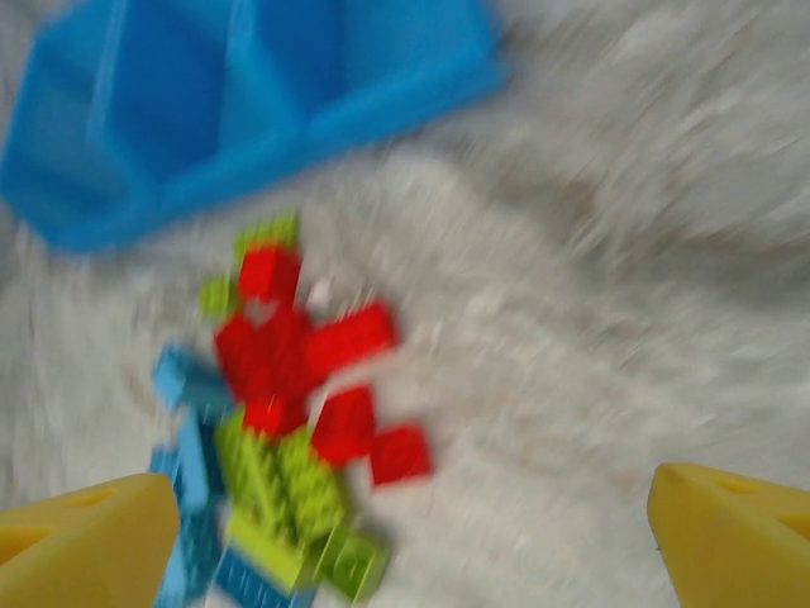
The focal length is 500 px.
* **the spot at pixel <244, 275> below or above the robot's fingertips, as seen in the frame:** above
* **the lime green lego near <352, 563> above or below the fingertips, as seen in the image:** below
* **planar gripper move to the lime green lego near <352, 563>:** 1.3 in left, 7.2 in down
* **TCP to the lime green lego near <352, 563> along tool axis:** 4.9 in
